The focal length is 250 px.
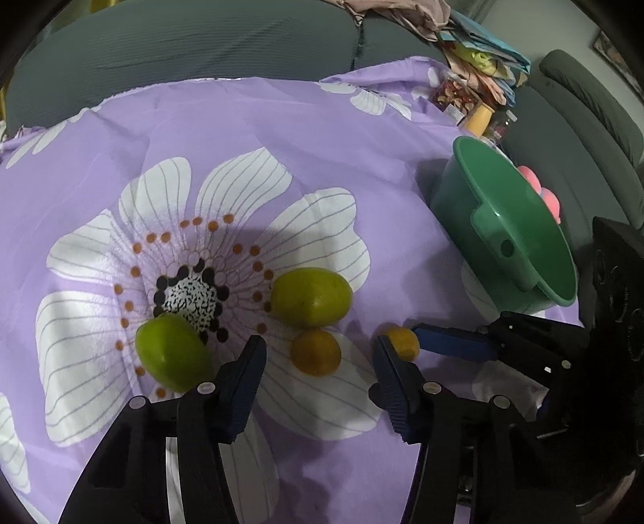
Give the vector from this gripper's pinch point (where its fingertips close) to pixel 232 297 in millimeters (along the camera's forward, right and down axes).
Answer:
(5, -50, -23)

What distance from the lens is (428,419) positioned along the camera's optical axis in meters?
0.066

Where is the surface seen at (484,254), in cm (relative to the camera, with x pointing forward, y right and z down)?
(15.6, 12.2, -1.6)

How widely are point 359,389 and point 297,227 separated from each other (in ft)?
0.343

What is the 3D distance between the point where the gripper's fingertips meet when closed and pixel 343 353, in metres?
0.024

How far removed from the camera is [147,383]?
0.100 meters

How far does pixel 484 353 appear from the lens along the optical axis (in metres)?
0.127

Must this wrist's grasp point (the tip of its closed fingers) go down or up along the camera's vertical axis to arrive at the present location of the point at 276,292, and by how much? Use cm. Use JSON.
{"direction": "up", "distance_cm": 2.6}

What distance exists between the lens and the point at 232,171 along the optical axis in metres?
0.157

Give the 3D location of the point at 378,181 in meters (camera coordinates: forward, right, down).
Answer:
(0.188, 0.047, -0.077)

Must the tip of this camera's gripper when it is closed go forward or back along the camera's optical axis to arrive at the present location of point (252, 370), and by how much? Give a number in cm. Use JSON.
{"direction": "back", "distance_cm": 3.8}

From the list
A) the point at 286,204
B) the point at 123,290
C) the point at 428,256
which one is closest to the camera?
the point at 123,290

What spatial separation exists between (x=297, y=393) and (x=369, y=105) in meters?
0.412

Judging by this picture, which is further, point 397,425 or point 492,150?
point 492,150

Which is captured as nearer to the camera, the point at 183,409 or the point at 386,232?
the point at 183,409

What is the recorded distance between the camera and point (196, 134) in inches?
7.33

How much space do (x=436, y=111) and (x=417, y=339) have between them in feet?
1.674

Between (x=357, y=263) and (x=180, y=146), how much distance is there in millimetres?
184

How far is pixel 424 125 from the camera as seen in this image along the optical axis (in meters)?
0.353

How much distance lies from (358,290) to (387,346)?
6.5 cm

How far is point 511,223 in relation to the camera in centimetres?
26.4

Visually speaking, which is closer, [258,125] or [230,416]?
[230,416]

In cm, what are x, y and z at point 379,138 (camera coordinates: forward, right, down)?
(27.9, 7.6, -17.9)

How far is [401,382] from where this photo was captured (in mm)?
82

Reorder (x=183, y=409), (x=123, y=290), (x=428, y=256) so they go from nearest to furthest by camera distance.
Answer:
(x=183, y=409) < (x=123, y=290) < (x=428, y=256)

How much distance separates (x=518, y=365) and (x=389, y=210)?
0.142 meters

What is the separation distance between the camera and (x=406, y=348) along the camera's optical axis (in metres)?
0.136
